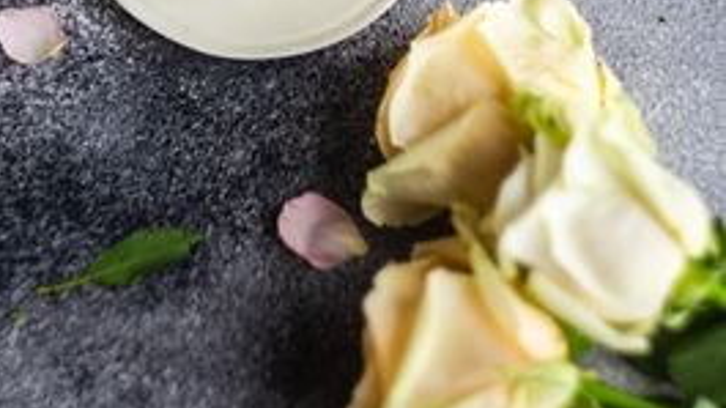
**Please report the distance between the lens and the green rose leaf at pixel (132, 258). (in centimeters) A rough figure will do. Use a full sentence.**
The photo places the green rose leaf at pixel (132, 258) at a depth of 78 cm.

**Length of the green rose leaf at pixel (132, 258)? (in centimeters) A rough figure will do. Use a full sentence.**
The maximum extent of the green rose leaf at pixel (132, 258) is roughly 6 cm.

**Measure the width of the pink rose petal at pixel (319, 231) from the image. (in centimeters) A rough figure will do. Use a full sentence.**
The breadth of the pink rose petal at pixel (319, 231) is about 3 cm.

